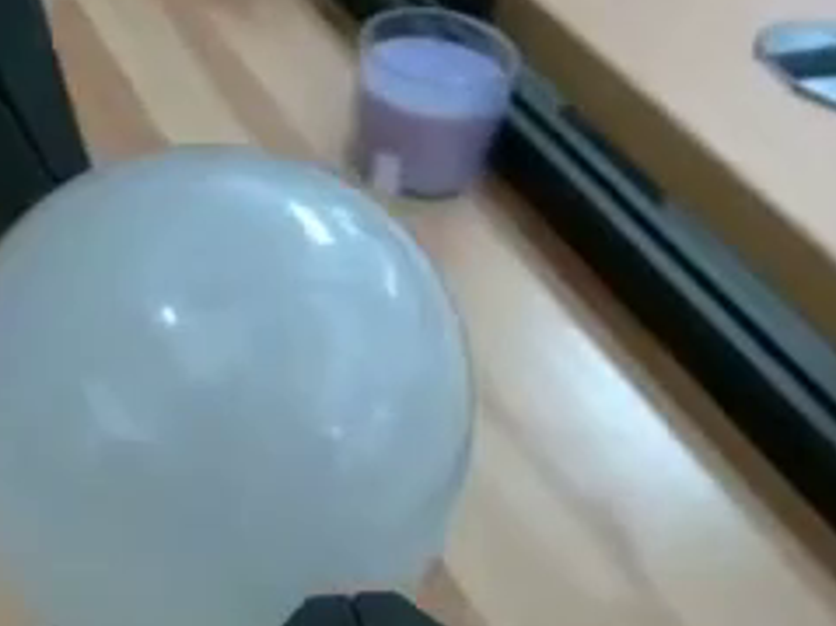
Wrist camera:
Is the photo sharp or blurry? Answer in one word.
Blurry
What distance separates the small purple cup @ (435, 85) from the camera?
36.2 centimetres
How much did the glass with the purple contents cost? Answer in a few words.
Can't tell from the photo
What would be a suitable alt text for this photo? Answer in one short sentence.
A shiny, pale rounded object sits near a clear glass with purple contents on a wooden surface.
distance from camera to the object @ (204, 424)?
11.3 centimetres
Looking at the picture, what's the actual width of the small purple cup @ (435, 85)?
4.9 centimetres
